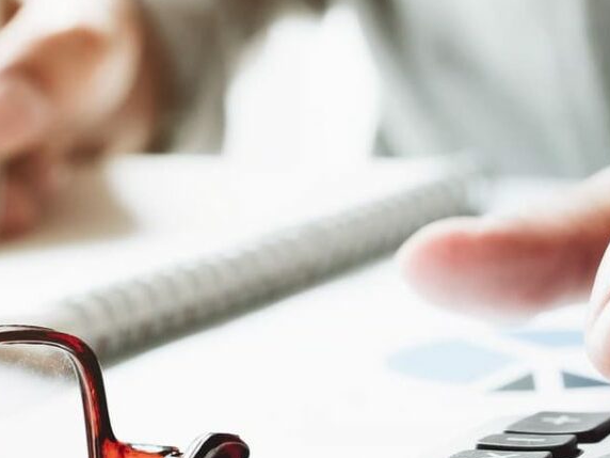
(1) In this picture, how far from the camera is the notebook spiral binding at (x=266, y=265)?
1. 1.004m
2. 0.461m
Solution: 2
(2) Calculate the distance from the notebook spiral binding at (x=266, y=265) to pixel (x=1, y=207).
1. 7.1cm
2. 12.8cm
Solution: 1
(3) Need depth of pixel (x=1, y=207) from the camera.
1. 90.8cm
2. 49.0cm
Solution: 2
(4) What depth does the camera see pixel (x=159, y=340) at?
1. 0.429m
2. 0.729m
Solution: 1
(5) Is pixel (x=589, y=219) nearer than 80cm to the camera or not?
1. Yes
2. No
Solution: 1
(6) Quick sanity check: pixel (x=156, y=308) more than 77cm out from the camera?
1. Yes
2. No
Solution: 2
